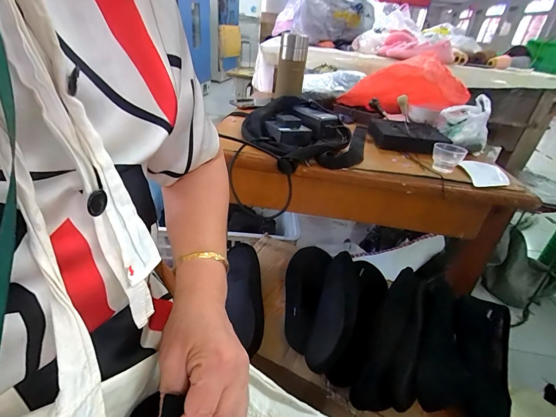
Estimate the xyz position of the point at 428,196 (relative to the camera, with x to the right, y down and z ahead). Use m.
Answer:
(0.272, -0.022, 0.556)

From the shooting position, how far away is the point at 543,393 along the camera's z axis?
0.857m

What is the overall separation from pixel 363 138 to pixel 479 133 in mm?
242

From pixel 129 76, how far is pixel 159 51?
0.032 m

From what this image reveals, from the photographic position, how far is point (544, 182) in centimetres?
98.6

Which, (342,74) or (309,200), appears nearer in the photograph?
(309,200)

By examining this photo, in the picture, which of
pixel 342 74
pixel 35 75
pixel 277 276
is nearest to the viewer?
pixel 35 75

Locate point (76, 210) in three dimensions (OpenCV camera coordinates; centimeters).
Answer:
(-11.6, 0.1, 17.7)

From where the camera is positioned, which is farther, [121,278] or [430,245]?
[430,245]

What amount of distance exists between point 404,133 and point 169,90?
0.592 m

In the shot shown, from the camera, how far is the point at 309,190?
58.3 centimetres

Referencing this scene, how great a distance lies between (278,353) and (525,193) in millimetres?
520

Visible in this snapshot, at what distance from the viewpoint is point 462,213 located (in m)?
0.556

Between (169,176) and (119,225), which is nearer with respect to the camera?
(119,225)

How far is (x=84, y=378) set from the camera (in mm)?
176

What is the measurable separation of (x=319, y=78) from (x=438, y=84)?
35.2 centimetres

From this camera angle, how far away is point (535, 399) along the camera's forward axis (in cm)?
81.6

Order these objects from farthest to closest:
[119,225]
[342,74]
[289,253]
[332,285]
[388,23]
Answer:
[388,23] > [342,74] > [289,253] > [332,285] > [119,225]

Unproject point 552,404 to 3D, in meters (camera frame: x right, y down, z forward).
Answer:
(0.718, 0.513, 0.805)

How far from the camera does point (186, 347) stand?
25.4 cm

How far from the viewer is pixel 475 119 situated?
668 millimetres

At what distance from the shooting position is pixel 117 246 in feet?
0.621

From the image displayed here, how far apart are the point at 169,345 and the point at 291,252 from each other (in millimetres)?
544
